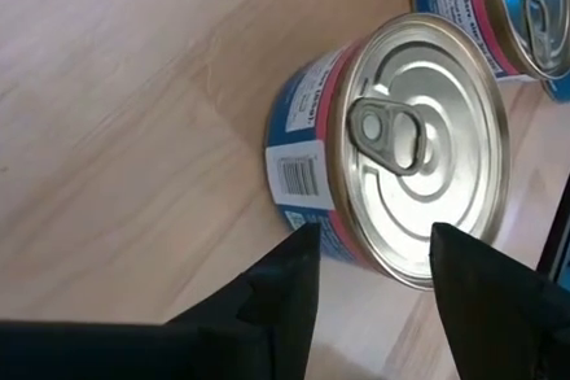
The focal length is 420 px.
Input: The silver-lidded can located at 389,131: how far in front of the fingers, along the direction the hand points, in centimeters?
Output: 1.3 centimeters
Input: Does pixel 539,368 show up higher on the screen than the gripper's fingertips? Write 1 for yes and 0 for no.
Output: 0
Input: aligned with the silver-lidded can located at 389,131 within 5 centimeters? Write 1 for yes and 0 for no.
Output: 1
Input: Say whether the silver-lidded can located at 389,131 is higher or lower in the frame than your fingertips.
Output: higher
